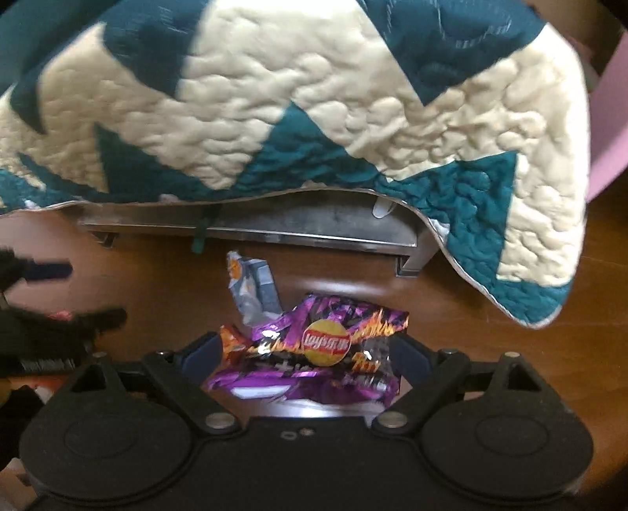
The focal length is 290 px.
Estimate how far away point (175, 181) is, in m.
0.225
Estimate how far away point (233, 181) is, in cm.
22.8
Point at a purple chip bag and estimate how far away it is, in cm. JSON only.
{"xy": [314, 346], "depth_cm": 38.8}
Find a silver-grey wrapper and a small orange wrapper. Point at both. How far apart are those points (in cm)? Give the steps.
Silver-grey wrapper: pixel (251, 291), depth ≈ 40.8 cm
Small orange wrapper: pixel (229, 340), depth ≈ 39.3 cm
Offset across the image ≈ 7.5 cm
Depth offset = 40.8 − 39.3 = 1.5 cm
Distance = √(offset across the image² + depth offset²) = √(7.5² + 1.5²) = 7.6 cm
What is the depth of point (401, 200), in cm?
26.6
